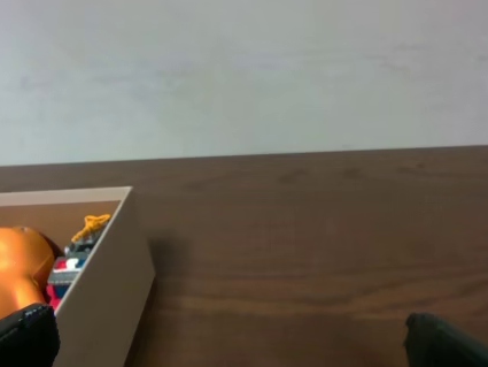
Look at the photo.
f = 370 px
To be in line with the orange duck-like toy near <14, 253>, the fingertips should slide 187 millimetres left.
In camera coordinates, the orange duck-like toy has a depth of 320 millimetres.
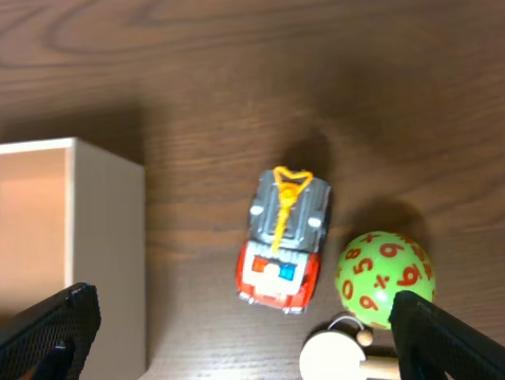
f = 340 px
To be in line with the green ball, the fingertips should slide 89 millimetres right.
In camera coordinates, the white disc has a depth of 263 millimetres.
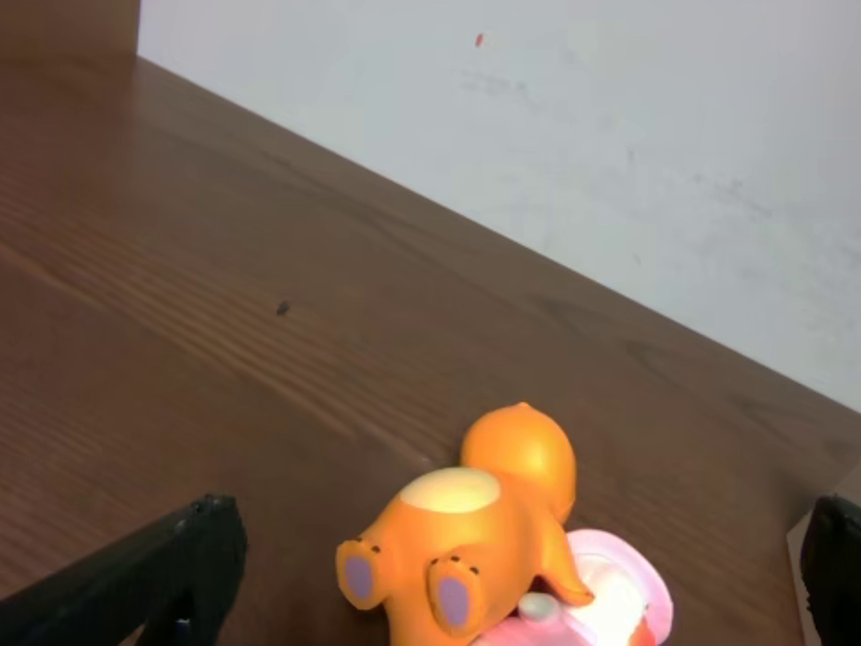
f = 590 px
To be in line with the pink-white toy near <625, 619>, the fingertips should slide 45 millimetres right.
In camera coordinates, the pink-white toy near <625, 619> has a depth of 237 millimetres.
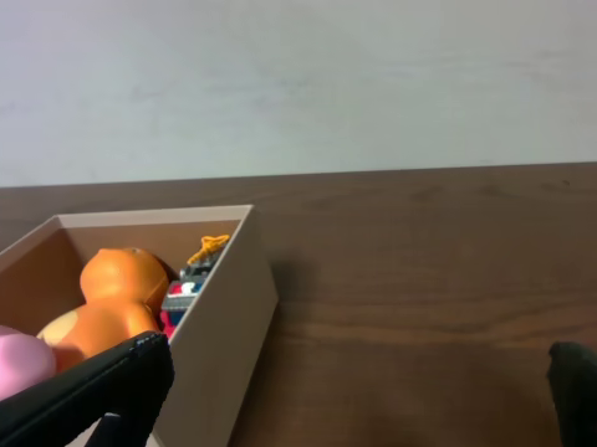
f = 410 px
To be in line with the orange duck-like toy near <124, 275>, the fingertips should slide 187 millimetres left.
In camera coordinates, the pink toy near <8, 359> has a depth of 221 millimetres.
